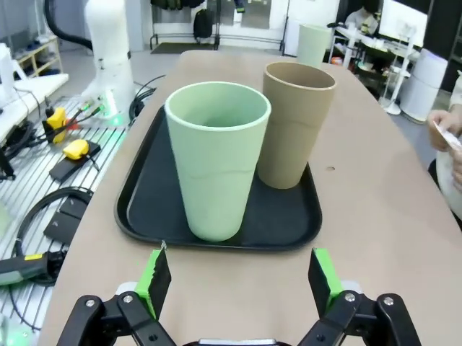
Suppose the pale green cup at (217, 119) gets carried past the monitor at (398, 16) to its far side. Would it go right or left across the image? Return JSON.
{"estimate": "right"}
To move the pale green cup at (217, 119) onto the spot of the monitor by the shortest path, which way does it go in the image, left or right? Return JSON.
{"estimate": "right"}
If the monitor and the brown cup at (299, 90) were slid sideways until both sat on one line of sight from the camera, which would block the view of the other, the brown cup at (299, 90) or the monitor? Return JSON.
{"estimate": "the brown cup"}
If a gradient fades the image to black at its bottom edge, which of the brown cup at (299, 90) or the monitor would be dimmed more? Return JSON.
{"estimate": "the brown cup"}
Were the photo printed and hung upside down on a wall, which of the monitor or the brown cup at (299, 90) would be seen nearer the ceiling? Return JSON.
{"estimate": "the brown cup"}
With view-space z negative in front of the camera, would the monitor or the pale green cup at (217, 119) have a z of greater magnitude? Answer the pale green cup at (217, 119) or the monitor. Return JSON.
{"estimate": "the monitor"}
